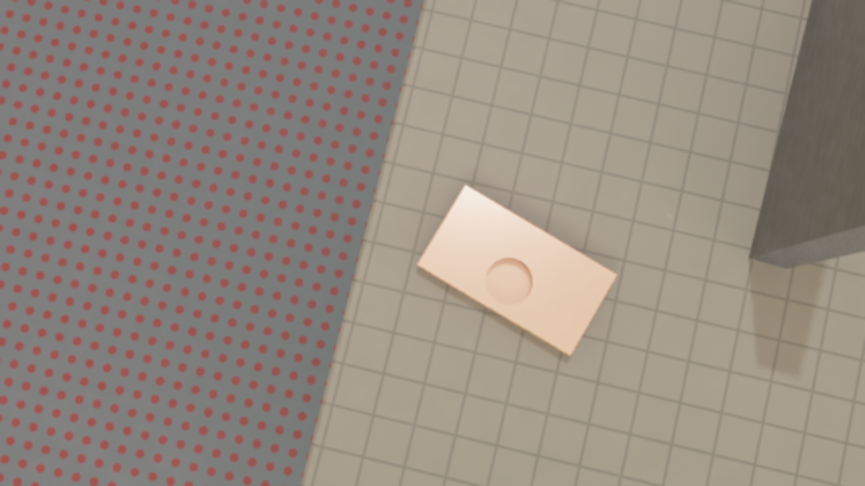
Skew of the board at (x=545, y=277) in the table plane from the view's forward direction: 59 degrees
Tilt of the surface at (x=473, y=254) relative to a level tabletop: 0 degrees
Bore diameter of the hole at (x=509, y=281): 3 centimetres
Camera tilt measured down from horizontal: 83 degrees
